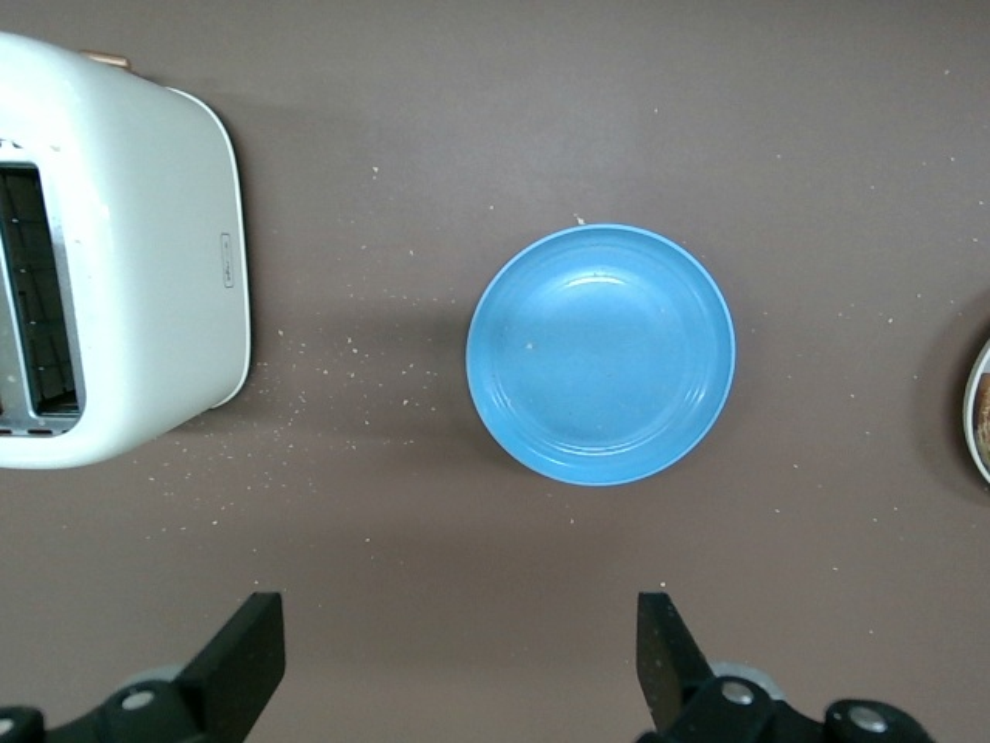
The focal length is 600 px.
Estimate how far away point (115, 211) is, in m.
0.297
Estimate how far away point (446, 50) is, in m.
0.416
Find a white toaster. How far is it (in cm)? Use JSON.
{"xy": [141, 249], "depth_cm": 31.5}
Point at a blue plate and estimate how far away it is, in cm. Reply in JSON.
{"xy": [602, 353], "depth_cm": 46.2}
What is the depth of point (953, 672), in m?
0.534
